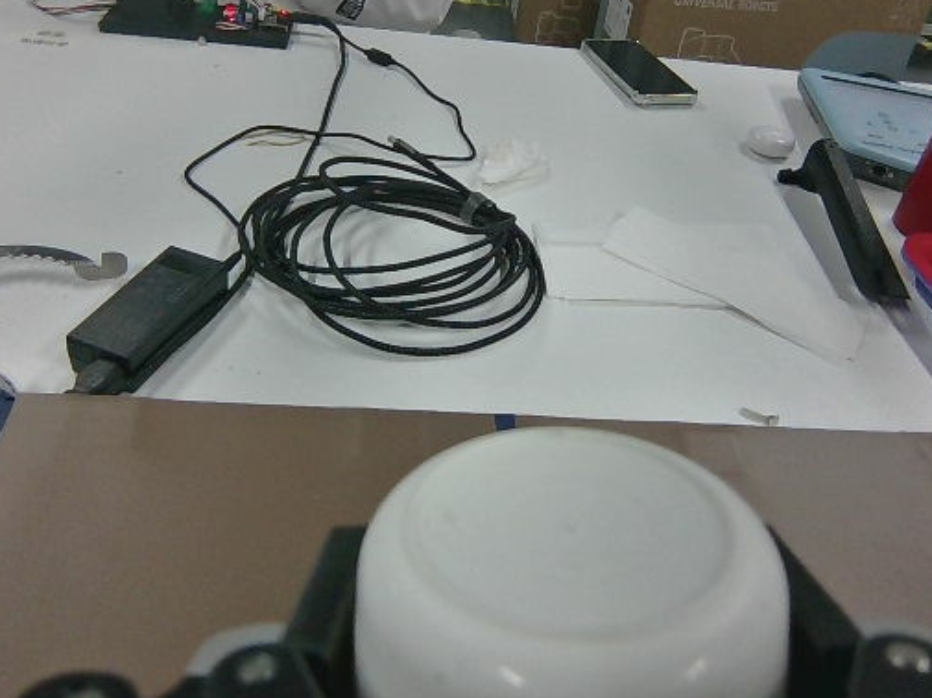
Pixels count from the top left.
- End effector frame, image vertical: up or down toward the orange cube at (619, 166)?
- not in this picture
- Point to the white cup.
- (571, 564)
